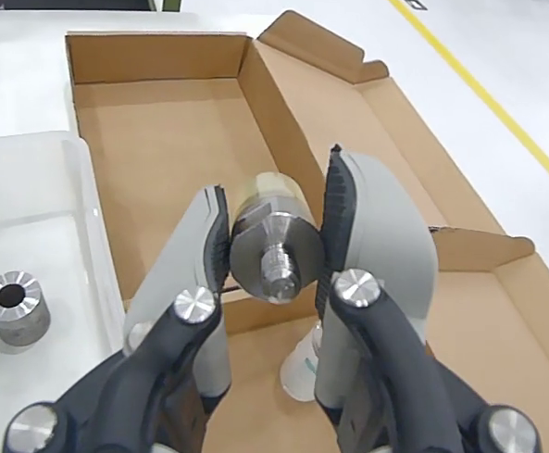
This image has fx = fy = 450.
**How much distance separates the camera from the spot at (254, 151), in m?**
Approximately 0.518 m.

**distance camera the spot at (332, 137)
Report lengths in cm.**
Around 49.4 cm.

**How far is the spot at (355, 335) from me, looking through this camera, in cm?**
8.7 cm.

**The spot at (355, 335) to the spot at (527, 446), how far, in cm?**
Roughly 3.3 cm.

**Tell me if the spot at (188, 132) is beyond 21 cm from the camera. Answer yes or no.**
yes

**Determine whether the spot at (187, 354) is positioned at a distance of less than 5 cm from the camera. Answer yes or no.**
no

